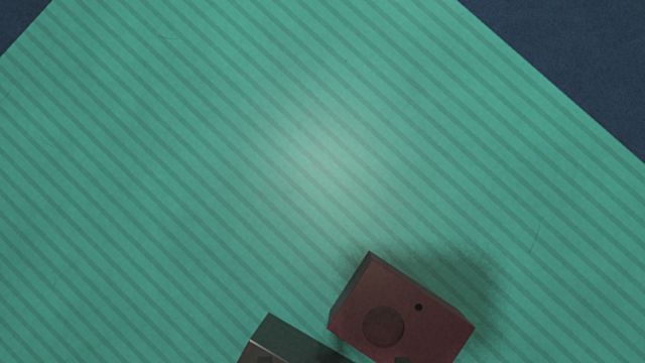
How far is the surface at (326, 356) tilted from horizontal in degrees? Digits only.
90
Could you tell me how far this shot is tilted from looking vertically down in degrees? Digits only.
4
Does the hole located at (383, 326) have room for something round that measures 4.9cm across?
No.
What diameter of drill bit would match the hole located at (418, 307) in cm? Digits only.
0.5
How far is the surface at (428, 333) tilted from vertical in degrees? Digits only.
90
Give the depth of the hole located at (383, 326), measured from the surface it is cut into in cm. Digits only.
0.8
